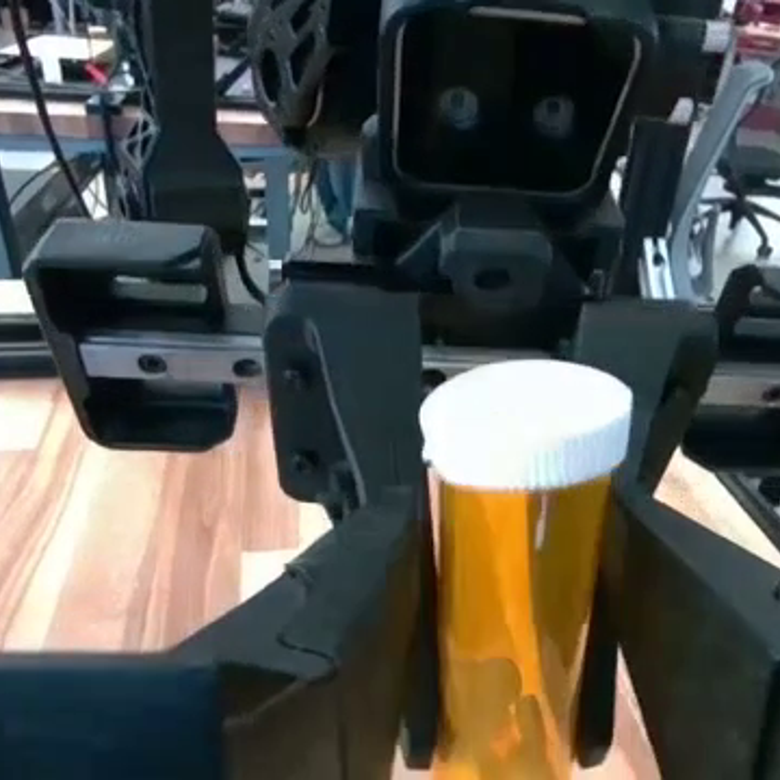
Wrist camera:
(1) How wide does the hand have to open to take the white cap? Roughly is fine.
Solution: roughly 28 mm
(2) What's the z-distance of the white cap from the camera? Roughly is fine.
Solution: roughly 92 mm
